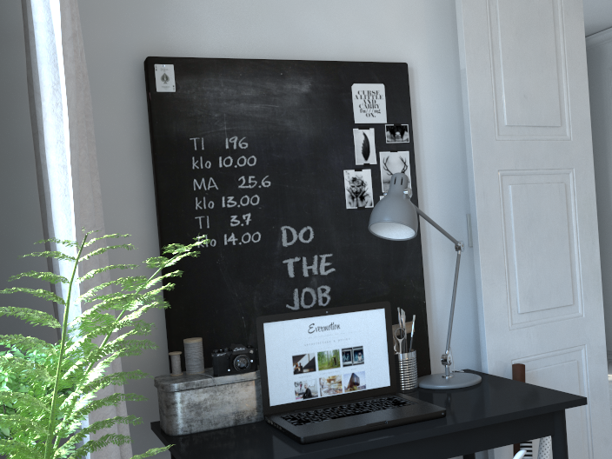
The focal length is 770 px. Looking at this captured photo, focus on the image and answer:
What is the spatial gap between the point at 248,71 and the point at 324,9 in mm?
404

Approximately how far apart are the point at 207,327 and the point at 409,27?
53.3 inches

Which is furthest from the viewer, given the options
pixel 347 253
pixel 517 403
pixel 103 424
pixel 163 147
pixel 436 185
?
pixel 436 185

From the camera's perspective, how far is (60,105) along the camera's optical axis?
176cm

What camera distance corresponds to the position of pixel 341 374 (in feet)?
7.75

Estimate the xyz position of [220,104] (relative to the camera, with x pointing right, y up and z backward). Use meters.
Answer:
(-0.28, 0.41, -2.60)

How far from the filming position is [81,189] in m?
1.71

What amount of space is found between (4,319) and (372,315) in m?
1.12

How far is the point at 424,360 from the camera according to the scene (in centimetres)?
283

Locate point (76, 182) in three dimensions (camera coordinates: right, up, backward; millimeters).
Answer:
(-465, 94, -1606)

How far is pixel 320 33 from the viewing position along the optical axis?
2797mm

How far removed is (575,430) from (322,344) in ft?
4.29

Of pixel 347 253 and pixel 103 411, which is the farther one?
pixel 347 253

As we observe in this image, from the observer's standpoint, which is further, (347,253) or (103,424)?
(347,253)

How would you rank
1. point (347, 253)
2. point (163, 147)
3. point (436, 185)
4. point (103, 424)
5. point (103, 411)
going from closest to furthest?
point (103, 424) → point (103, 411) → point (163, 147) → point (347, 253) → point (436, 185)

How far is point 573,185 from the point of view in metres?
3.06

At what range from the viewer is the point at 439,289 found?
116 inches

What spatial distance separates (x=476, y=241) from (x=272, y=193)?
0.78 m

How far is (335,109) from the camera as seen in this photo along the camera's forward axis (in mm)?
2746

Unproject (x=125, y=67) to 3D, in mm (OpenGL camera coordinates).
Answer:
(-580, 522, -2553)

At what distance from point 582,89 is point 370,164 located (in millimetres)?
1017

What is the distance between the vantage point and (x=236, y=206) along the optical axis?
261 cm

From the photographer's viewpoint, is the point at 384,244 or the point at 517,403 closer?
the point at 517,403
